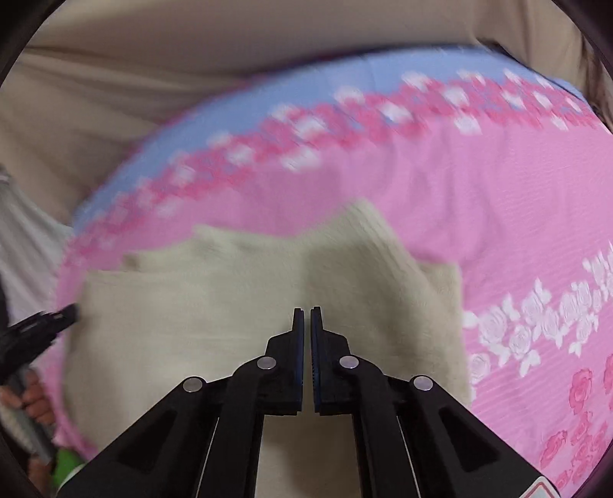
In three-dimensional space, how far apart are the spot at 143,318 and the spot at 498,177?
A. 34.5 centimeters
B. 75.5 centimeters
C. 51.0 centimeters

A.

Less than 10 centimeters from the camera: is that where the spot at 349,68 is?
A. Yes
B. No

B.

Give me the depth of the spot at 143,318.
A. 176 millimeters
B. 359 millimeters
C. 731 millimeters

A.

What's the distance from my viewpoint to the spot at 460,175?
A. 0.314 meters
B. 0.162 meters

B.

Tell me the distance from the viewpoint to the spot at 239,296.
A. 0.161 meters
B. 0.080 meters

A.

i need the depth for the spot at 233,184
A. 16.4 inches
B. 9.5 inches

B.

